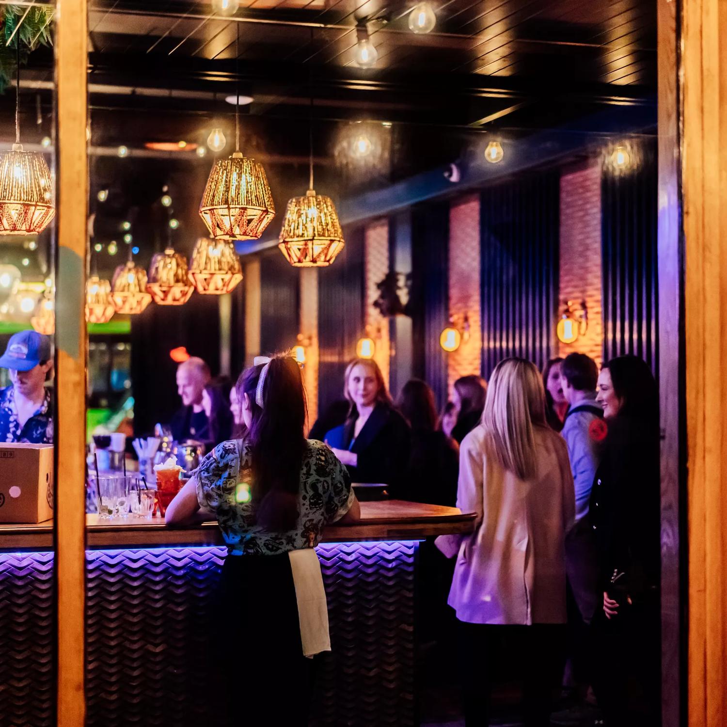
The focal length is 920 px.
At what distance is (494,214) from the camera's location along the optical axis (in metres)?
10.2

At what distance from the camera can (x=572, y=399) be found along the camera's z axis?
16.1 feet

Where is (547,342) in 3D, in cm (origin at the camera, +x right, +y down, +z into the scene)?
(187, -21, 938)

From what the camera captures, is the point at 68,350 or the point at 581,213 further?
the point at 581,213

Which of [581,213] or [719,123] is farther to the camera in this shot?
[581,213]

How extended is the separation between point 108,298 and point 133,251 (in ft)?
25.3

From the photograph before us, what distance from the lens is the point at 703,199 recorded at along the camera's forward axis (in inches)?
105

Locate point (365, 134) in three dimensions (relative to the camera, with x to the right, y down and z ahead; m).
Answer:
(0.02, -1.85, 7.46)

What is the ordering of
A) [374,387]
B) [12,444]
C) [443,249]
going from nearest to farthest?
[12,444]
[374,387]
[443,249]

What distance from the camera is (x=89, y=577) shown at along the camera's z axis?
352 cm

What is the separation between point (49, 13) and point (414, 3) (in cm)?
208

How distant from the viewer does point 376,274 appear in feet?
42.0

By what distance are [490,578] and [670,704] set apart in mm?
1102

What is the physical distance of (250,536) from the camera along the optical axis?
3125 millimetres

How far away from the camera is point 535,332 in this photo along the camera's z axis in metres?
9.59

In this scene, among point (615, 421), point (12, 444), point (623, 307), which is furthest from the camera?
point (623, 307)

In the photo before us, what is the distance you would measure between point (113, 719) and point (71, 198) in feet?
7.14

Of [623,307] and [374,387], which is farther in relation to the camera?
[623,307]

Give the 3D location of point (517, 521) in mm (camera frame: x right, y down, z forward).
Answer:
(620, 635, 3707)

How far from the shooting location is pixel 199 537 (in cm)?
341

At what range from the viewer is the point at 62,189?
2.30m

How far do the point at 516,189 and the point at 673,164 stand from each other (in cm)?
729

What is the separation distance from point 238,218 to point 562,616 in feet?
7.54
